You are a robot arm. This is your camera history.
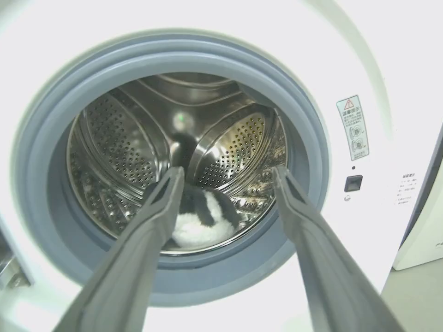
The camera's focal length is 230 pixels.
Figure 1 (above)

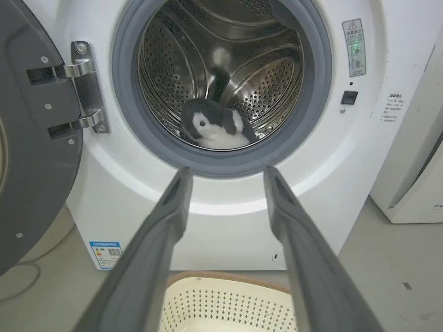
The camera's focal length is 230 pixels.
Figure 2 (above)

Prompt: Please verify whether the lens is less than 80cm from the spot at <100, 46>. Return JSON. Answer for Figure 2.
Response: {"result": true}

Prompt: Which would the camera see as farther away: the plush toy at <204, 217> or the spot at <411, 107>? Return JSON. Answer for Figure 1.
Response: {"result": "plush toy at <204, 217>"}

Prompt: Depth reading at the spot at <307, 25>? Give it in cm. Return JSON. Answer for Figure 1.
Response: {"result_cm": 19.5}

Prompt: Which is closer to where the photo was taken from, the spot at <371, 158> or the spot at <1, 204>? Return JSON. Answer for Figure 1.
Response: {"result": "spot at <1, 204>"}

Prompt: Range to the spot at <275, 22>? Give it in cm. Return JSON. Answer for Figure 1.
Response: {"result_cm": 19.1}

